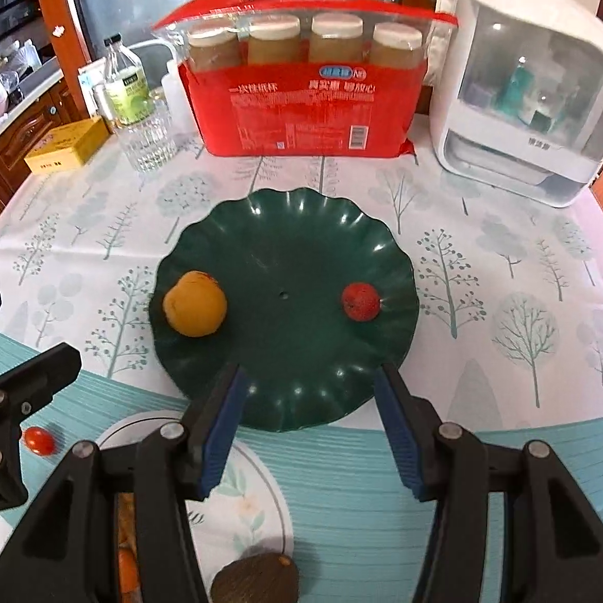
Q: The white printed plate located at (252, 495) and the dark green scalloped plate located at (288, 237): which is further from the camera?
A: The dark green scalloped plate is further away.
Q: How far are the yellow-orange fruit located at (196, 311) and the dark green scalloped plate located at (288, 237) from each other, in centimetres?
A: approx 12.8 centimetres
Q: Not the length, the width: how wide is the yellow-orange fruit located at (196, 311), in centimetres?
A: Probably around 5.2 centimetres.
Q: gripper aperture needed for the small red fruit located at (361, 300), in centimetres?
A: Around 3.3 centimetres, I'd say.
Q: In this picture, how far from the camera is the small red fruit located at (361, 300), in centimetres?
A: Looks like 25.7 centimetres.
